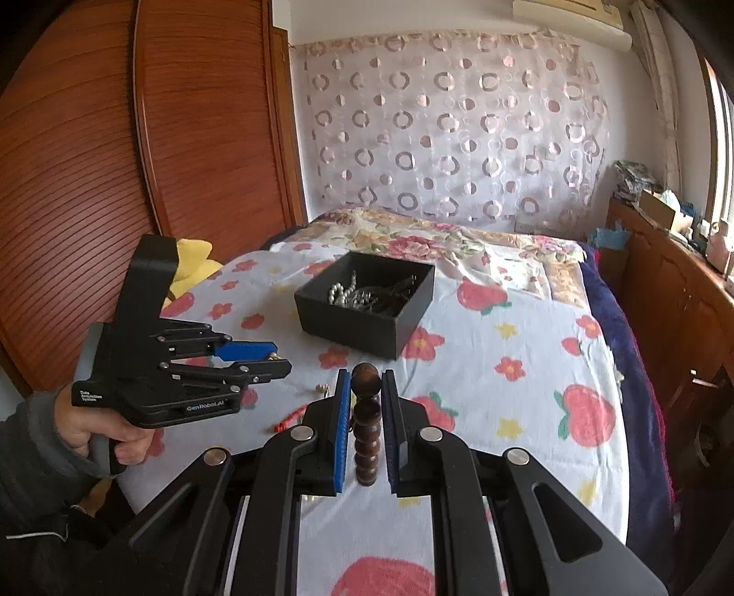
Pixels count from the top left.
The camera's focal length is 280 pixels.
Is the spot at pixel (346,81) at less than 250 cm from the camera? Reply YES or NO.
YES
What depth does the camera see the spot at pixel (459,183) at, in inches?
71.9 in
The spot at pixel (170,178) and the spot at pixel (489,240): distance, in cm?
133.1 cm
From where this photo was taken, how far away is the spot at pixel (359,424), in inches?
4.6 in
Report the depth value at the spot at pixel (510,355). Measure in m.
0.287 m
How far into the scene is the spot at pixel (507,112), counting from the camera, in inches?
54.1 in
